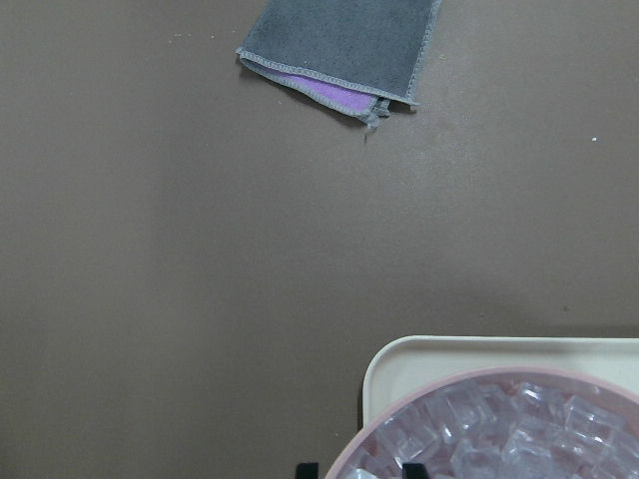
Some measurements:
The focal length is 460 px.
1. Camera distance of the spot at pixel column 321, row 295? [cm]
The range from the camera to the spot at pixel column 321, row 295 is 31 cm.
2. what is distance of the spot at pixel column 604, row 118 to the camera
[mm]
The camera sees the spot at pixel column 604, row 118 at a depth of 330 mm.
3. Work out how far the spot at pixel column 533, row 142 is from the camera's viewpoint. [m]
In camera coordinates, the spot at pixel column 533, row 142 has a depth of 0.33 m.
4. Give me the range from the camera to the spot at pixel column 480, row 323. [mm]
From the viewpoint of this photo, the spot at pixel column 480, row 323 is 304 mm away.
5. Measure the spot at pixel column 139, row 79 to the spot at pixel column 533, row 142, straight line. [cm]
The spot at pixel column 139, row 79 and the spot at pixel column 533, row 142 are 30 cm apart.
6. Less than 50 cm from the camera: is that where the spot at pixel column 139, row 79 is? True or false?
true
